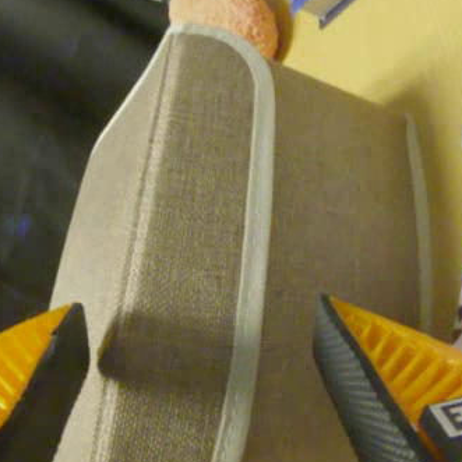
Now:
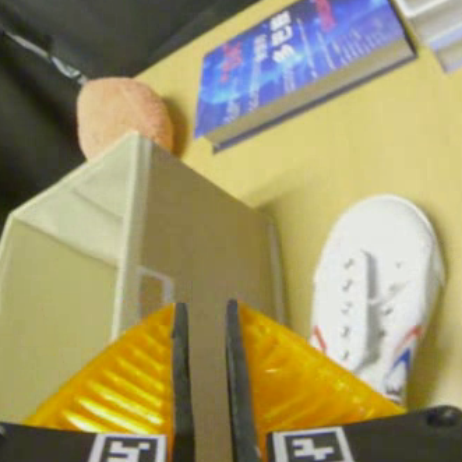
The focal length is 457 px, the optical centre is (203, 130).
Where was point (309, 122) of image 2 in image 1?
out of view
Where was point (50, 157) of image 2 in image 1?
hidden
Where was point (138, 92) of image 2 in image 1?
out of view
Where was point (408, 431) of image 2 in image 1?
on the gripper
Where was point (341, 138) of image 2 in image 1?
out of view
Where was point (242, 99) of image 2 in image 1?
out of view
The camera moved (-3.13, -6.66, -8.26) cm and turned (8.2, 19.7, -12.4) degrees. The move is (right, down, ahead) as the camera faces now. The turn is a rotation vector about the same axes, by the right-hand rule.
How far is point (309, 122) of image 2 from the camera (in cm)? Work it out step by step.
In image 1: out of view, so can't triangulate
Depth by eye ~ 46.8 cm
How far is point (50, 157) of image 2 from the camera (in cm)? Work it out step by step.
In image 1: hidden, so can't triangulate
Depth by eye ~ 86.6 cm
